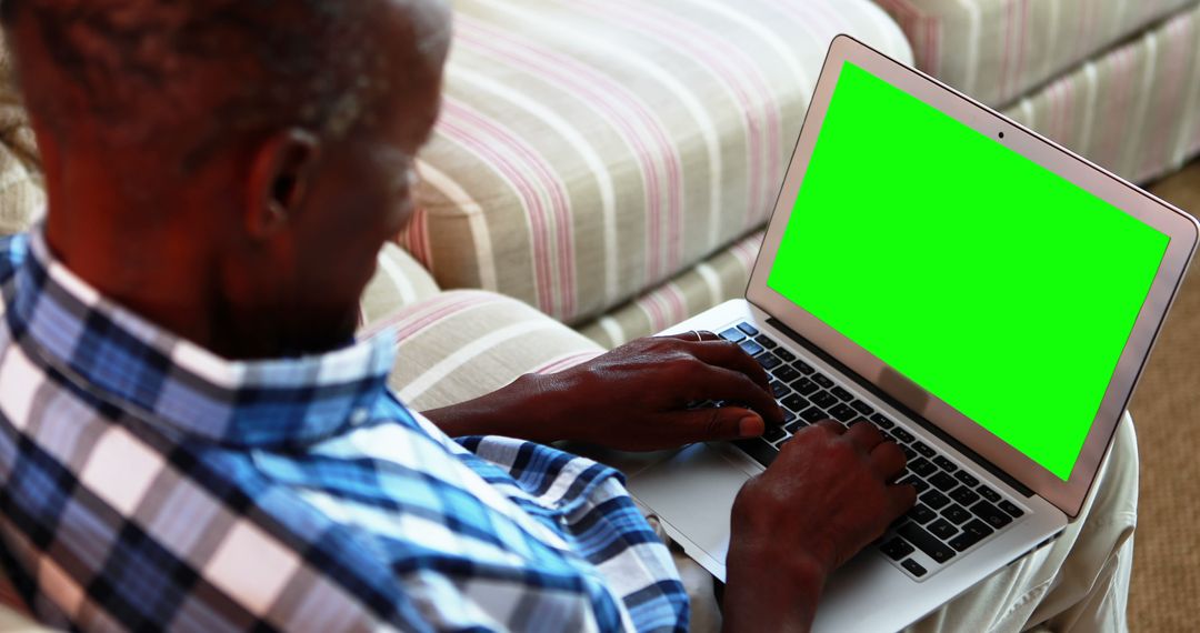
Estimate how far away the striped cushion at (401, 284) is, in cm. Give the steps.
Edge pixels: (362, 322), (438, 286)
Actual span ≈ 6.7 cm
Span in the image = √((438 - 362)² + (322 - 286)²) = 84 px
Focal length ≈ 2570 px
Depth = focal length × actual span / span in the image = 2570 × 6.7 / 84 = 205.0 cm
